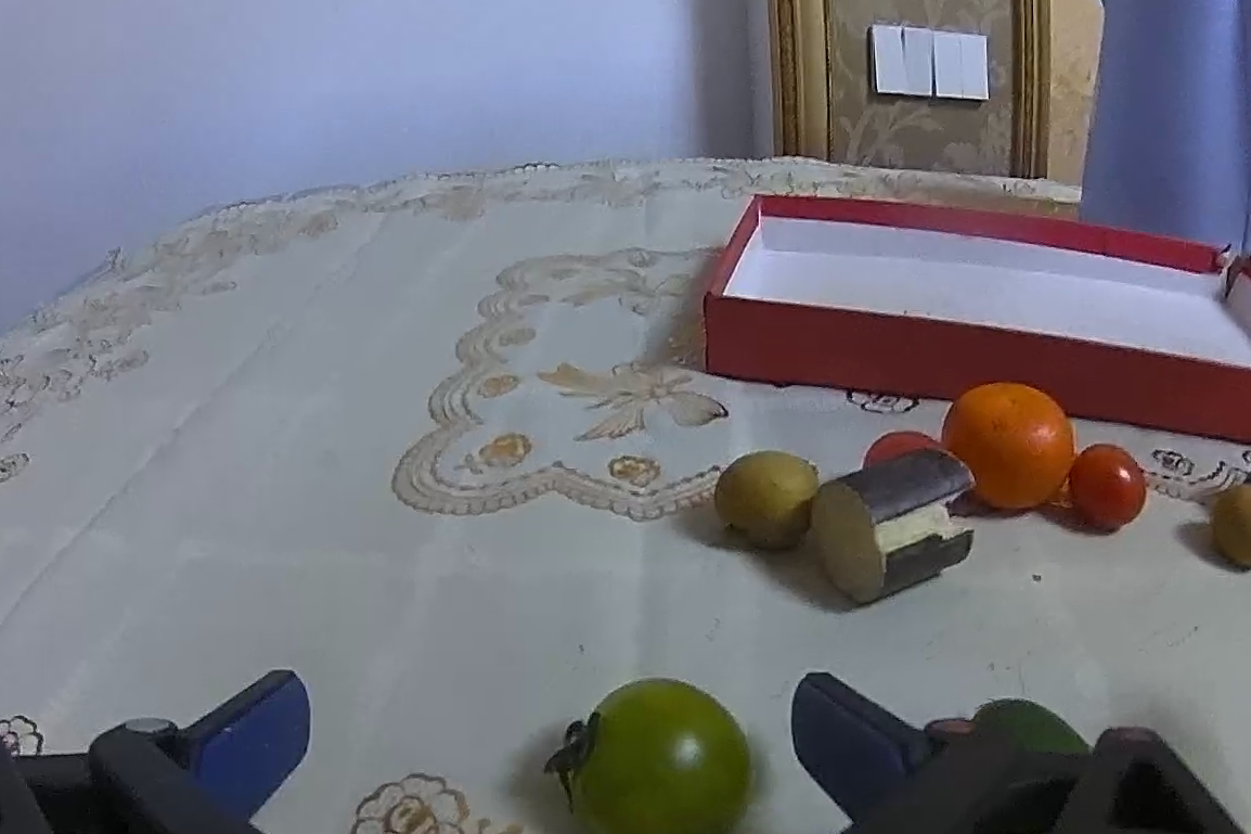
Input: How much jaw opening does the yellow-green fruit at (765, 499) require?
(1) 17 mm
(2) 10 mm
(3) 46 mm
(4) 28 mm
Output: (4)
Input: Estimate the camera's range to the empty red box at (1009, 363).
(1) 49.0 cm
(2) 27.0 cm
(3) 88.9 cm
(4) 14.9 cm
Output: (2)
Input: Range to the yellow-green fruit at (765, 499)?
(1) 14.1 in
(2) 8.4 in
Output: (2)
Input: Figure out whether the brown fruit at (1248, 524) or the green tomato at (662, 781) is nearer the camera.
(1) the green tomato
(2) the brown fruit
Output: (1)
